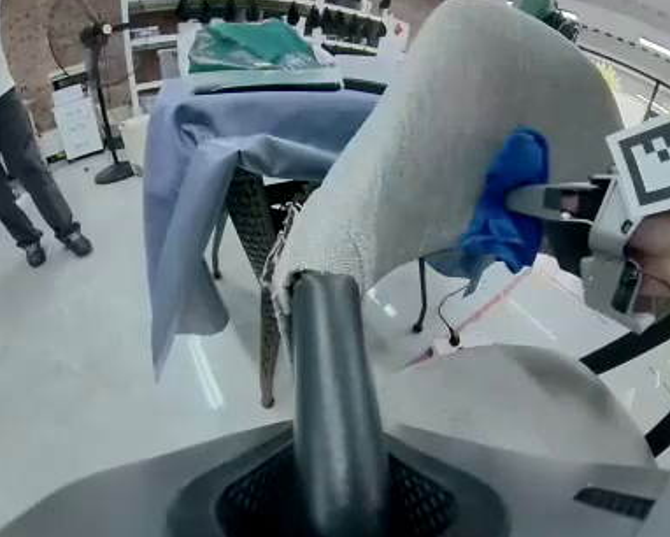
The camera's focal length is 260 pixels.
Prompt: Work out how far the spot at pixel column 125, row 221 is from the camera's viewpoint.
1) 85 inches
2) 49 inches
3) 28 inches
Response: 2

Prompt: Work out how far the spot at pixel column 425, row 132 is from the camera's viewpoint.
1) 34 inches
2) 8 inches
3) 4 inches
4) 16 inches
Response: 2

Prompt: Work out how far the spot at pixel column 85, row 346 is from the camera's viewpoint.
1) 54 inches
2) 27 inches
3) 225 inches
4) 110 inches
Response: 2

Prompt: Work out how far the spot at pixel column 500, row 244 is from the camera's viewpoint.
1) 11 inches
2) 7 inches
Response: 1

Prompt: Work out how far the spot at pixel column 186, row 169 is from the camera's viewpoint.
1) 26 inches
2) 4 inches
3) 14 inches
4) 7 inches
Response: 4

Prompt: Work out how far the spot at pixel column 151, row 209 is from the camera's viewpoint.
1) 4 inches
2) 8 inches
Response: 2

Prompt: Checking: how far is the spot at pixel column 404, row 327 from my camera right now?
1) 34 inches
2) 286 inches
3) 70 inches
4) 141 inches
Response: 1

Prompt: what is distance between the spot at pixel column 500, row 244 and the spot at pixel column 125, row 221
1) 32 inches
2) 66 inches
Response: 2

